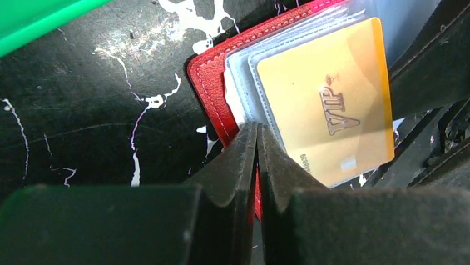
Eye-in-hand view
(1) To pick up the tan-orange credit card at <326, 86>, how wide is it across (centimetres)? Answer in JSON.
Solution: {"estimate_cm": 5.4}
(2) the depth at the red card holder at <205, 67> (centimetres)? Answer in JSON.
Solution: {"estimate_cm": 12.7}
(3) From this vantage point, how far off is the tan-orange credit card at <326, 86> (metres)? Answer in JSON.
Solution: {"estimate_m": 0.141}
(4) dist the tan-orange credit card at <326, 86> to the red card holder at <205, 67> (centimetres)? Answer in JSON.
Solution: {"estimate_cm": 5.2}
